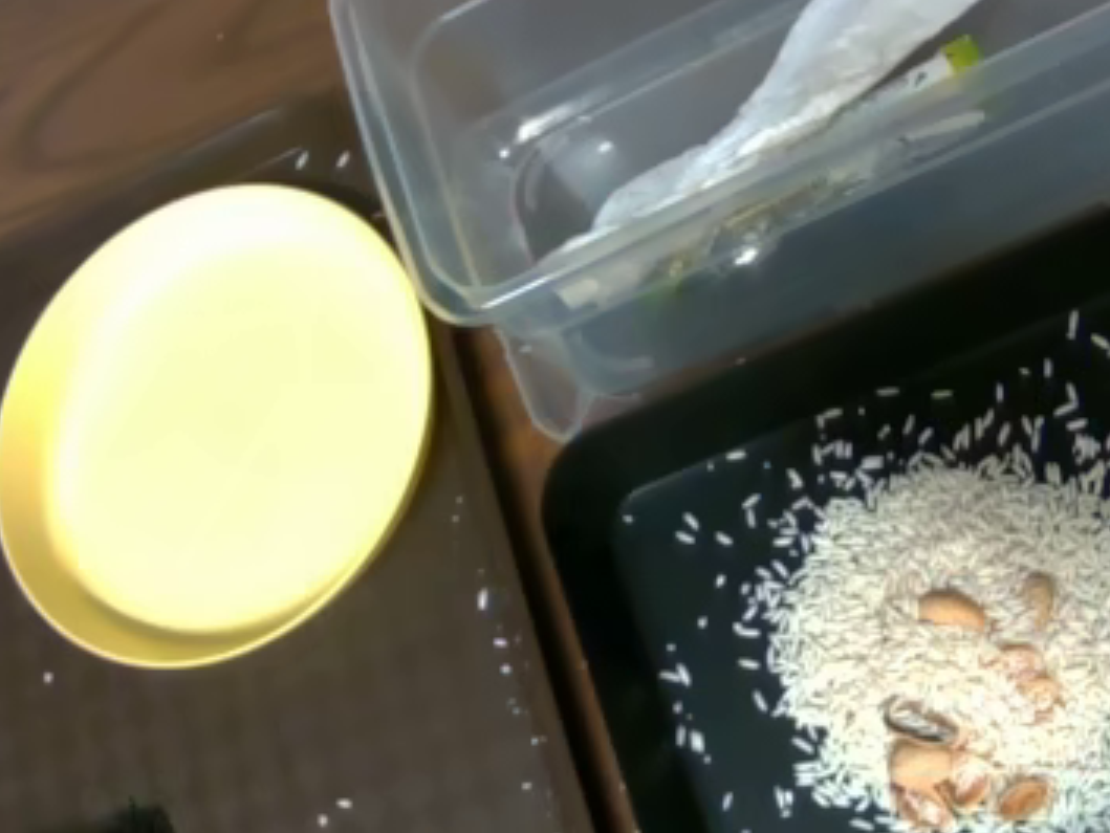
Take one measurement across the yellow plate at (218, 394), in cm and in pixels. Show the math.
True size ≈ 18.0 cm
Edges: (212, 193), (212, 661)
Apparent size = 661 − 193 = 468 px
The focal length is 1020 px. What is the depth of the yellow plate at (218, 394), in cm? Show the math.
Depth = focal length × true size / apparent size = 1020 × 18.0 / 468 = 39.2 cm
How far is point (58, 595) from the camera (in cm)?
37.5
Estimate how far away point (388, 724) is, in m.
0.346
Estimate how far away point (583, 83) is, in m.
0.367
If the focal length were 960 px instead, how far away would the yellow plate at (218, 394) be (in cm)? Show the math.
Depth = focal length × true size / apparent size = 960 × 18.0 / 468 = 36.9 cm
